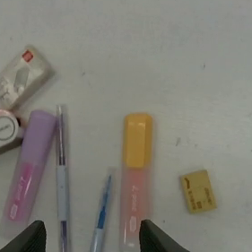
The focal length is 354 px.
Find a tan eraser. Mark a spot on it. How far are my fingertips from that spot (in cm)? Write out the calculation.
Where the fingertips would meet: at (92, 221), depth ≈ 14.9 cm
Tan eraser: at (196, 189), depth ≈ 28.1 cm
Forward = object depth - fingertip depth = 28.1 - 14.9 = 13.2 cm
Right of the fingertips ≈ 8.2 cm
Down from the fingertips ≈ -0.9 cm
Straight-line distance = sqrt(forward^2 + right^2 + down^2) = sqrt(13.2^2 + 8.2^2 + (-0.9)^2) = 15.6 cm
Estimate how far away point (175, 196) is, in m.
0.30
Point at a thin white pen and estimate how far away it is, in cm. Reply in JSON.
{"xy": [63, 187], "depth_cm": 31.0}
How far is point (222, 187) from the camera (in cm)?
28.9
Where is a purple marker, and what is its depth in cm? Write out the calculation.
Position in the image: (28, 169)
Opposite edges: (15, 171), (41, 179)
Size in the image = sqrt((41 - 15)^2 + (179 - 171)^2) = 27 px
Real size ≈ 2.4 cm
Depth = focal length * real size / size in the image = 354 * 2.4 / 27 = 31.5 cm
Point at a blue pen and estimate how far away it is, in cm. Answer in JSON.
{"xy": [97, 245], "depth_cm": 30.7}
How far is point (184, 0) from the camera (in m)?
0.29
